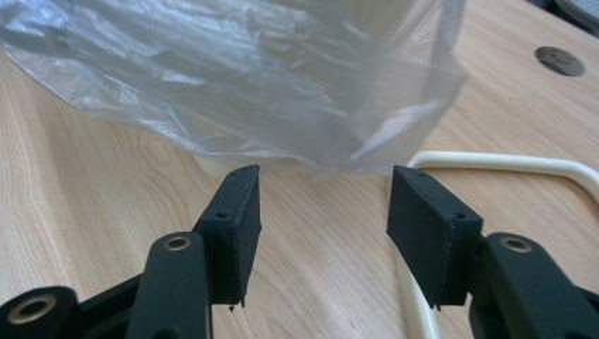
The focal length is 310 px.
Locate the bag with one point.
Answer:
(247, 72)

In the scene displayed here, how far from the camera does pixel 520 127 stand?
0.844 feet

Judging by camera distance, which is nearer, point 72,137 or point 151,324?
point 151,324

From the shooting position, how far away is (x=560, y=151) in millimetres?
247

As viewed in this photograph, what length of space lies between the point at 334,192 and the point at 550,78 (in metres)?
0.264

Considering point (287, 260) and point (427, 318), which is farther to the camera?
point (287, 260)

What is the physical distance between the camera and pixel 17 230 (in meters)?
0.173

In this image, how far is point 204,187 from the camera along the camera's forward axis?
7.86 inches

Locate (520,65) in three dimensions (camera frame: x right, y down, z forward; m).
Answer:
(0.224, -0.104, 0.307)

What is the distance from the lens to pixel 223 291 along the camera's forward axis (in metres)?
0.074

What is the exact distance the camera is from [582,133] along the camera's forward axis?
26.0 centimetres

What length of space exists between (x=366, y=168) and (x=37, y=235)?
0.197m

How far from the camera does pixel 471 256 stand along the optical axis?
2.77 inches

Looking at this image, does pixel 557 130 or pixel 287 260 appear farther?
pixel 557 130

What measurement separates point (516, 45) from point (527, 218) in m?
0.217

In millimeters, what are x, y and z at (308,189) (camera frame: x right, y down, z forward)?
(7, 14, 206)

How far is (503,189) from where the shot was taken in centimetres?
22.0

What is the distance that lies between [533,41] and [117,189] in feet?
1.395
